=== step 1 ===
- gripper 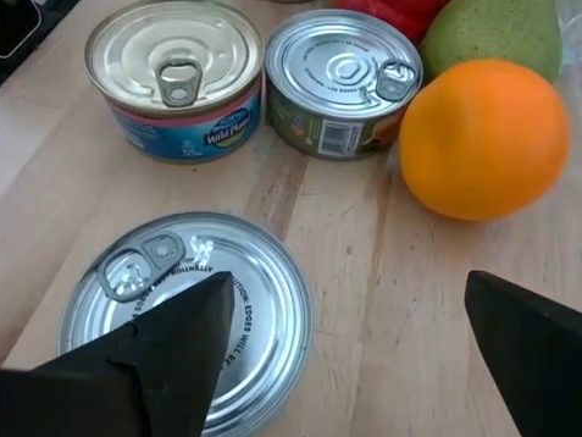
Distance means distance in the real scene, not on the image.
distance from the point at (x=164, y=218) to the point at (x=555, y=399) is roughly fourteen centimetres
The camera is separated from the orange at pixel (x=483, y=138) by sixteen centimetres.
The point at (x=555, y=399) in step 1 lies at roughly seven centimetres from the camera.
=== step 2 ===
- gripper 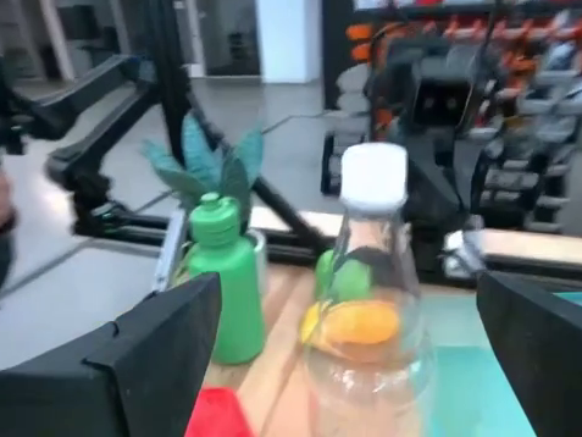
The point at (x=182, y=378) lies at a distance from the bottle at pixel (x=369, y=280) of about thirteen centimetres.
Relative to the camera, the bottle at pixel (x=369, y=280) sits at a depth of twenty centimetres.
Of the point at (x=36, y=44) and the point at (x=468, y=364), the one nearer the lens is the point at (x=468, y=364).
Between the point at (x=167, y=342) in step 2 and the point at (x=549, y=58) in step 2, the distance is two hundred seventeen centimetres.
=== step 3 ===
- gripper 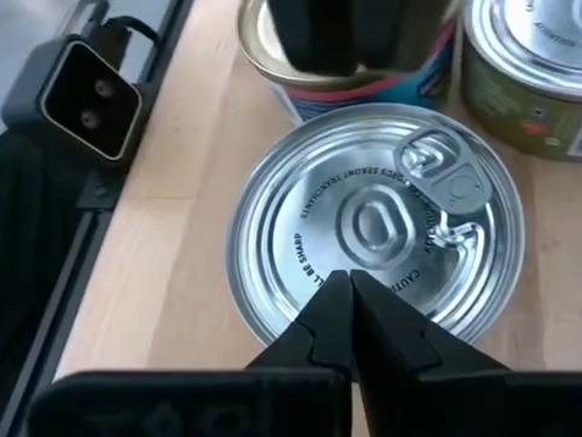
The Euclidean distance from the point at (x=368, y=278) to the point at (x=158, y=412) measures seven centimetres.
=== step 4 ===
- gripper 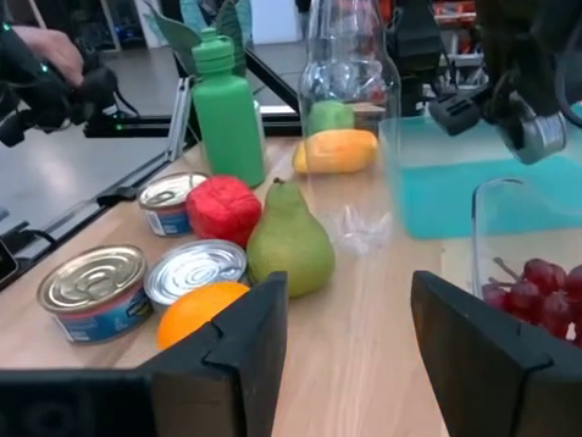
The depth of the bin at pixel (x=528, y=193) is thirty-six centimetres.
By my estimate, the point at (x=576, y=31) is twenty-seven centimetres from the camera.
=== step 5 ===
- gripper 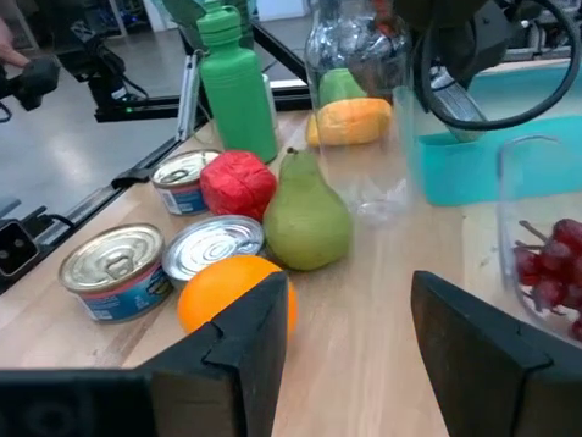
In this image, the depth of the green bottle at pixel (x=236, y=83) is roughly forty-six centimetres.
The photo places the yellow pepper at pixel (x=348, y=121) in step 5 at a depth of thirty-two centimetres.
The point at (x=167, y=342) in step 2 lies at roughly eight centimetres from the camera.
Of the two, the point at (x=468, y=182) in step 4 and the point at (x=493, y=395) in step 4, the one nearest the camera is the point at (x=493, y=395) in step 4.
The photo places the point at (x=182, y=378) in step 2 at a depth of eight centimetres.
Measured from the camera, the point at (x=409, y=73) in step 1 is twenty-one centimetres away.
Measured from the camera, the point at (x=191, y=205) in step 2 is forty-eight centimetres away.
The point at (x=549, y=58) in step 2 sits one hundred seventy-two centimetres from the camera.
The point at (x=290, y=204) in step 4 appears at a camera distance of thirty-three centimetres.
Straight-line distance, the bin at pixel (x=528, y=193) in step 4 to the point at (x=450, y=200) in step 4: seven centimetres.
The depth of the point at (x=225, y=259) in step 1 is sixteen centimetres.
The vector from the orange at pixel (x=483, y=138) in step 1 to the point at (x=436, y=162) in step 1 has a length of two centimetres.
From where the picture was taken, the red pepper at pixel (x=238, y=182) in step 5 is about thirty-seven centimetres away.
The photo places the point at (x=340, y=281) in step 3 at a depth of ten centimetres.
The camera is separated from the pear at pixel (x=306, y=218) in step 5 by thirty-one centimetres.
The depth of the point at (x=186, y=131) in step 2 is fifty centimetres.
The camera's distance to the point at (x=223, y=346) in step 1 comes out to ten centimetres.
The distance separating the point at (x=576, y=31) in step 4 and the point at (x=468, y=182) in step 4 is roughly fourteen centimetres.
